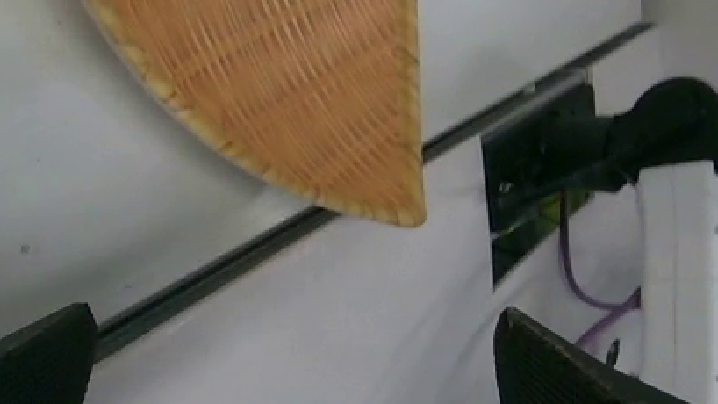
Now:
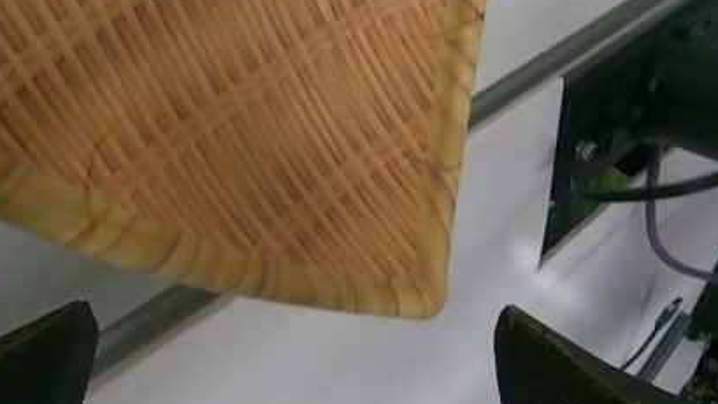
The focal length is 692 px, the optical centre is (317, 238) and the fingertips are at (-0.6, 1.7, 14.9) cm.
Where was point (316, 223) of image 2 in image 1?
[341, 174]
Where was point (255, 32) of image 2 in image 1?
[293, 71]
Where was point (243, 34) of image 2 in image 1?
[287, 72]
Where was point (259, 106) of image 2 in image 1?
[300, 110]
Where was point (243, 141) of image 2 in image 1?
[294, 127]
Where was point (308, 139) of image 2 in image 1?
[328, 130]
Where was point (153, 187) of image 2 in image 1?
[252, 139]
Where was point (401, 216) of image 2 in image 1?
[390, 173]
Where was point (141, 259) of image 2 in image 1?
[253, 166]
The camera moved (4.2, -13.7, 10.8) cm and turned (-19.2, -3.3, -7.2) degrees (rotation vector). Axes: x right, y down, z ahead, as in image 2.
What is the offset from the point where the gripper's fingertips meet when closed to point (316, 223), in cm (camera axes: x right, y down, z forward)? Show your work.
Same point in image 1: (341, 174)
Lens distortion: small
Without the rotation = (341, 174) rotated by (19.2, 3.3, 7.2) degrees = (410, -71)
Shift in y = -71 - 223 = -294 px
Pixels from centre = -71 - 238 = -309 px
Depth = (focal length × move down - pixels from centre × move ahead) / shift = (692 × (-13.7) - (-309) × 10.8) / (-294) = (-9480.4 - (-3337.2)) / (-294) = -6143.2 / (-294) = 20.9 cm
Right of the camera = (x - centre x) × depth / focal length = (316 - 317) × 20.9 / 692 = 0.0 cm
Down from the camera = (y - centre y) × depth / focal length = (223 - 238) × 20.9 / 692 = -0.5 cm
Offset = (right, down, depth) - fingertips = (0.0, -0.5, 20.9) - (-0.6, 1.7, 14.9) = (0.6, -2.2, 6.0) cm
Between the fingers? no
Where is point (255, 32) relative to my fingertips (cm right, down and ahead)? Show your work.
Same point in image 1: (293, 71)
Lens distortion: small
Without the rotation = (293, 71) rotated by (19.2, 3.3, 7.2) degrees = (373, -206)
Shift in y = -206 - 32 = -238 px
Pixels from centre = -206 - 238 = -444 px
Depth = (focal length × move down - pixels from centre × move ahead) / shift = (692 × (-13.7) - (-444) × 10.8) / (-238) = (-9480.4 - (-4795.2)) / (-238) = -4685.2 / (-238) = 19.7 cm
Right of the camera = (x - centre x) × depth / focal length = (255 - 317) × 19.7 / 692 = -1.8 cm
Down from the camera = (y - centre y) × depth / focal length = (32 - 238) × 19.7 / 692 = -5.9 cm
Offset = (right, down, depth) - fingertips = (-1.8, -5.9, 19.7) - (-0.6, 1.7, 14.9) = (-1.2, -7.6, 4.8) cm
Between the fingers? no
